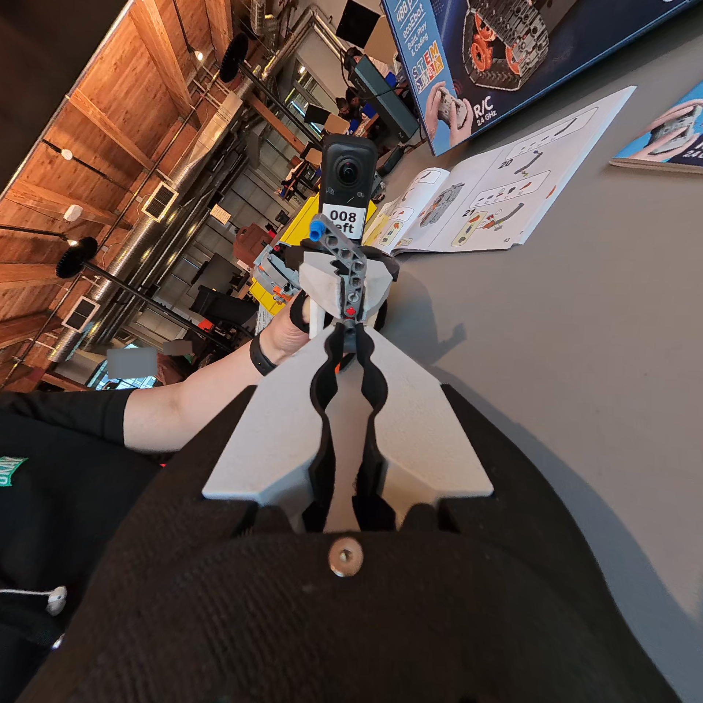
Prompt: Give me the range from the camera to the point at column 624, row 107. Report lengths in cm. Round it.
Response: 19cm

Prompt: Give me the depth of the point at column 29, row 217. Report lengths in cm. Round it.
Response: 410cm

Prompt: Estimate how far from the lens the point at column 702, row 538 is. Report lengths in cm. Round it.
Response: 8cm

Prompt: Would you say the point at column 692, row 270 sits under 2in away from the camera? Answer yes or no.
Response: no

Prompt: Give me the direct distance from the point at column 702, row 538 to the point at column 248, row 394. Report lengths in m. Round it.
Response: 0.13m

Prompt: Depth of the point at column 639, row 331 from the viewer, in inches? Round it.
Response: 4in

